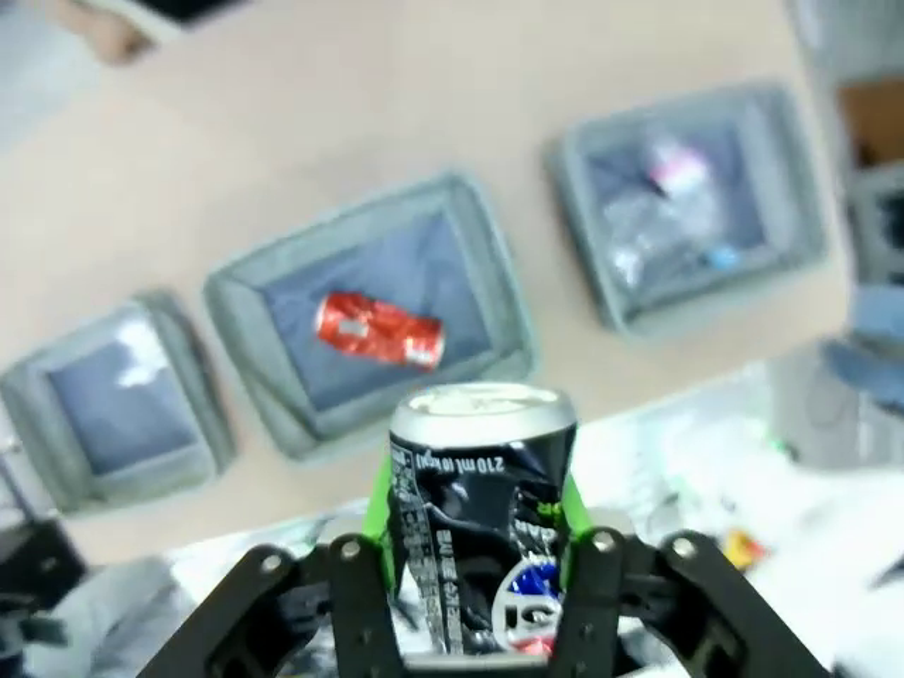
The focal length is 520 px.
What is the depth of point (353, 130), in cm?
50.1
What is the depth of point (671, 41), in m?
0.48
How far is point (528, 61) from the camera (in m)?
0.49
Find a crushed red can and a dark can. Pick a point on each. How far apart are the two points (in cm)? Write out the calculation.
Crushed red can: at (362, 325), depth ≈ 50.4 cm
Dark can: at (482, 451), depth ≈ 11.3 cm
Difference in the image plane ≈ 10.5 cm
Depth difference = 50.4 − 11.3 = 39.1 cm
Straight-line distance = √(difference in the image plane² + depth difference²) = √(10.5² + 39.1²) = 40.5 cm
